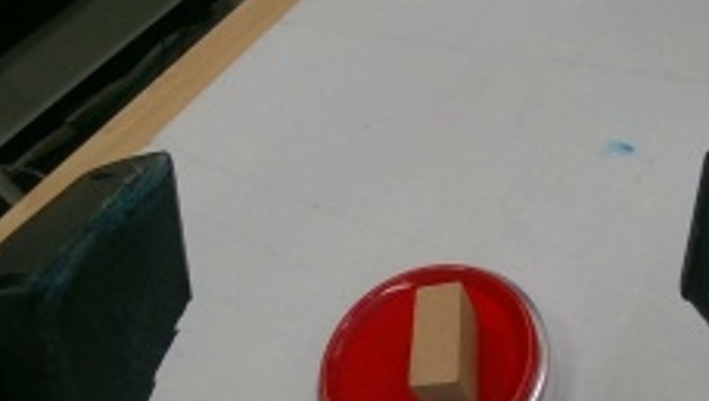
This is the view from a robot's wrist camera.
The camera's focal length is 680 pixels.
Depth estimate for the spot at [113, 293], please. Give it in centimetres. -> 8.4 cm
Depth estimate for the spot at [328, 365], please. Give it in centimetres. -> 23.3 cm
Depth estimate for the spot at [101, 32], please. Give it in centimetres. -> 169.4 cm
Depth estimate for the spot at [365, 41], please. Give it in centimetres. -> 40.5 cm
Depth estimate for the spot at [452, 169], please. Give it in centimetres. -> 30.1 cm
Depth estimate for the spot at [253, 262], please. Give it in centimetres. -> 31.1 cm
